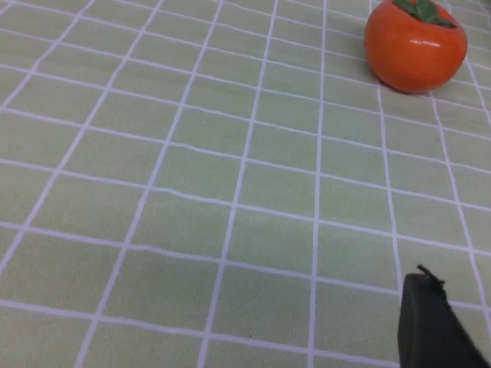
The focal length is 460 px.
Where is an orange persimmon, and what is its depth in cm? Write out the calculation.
Location: (415, 37)
Endpoints: (364, 46), (466, 46)
Size in the image = 466 - 364 = 102 px
Real size ≈ 7.6 cm
Depth = focal length * real size / size in the image = 460 * 7.6 / 102 = 34.3 cm
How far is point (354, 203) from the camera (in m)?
0.28
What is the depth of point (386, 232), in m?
0.27
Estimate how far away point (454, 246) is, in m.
0.27
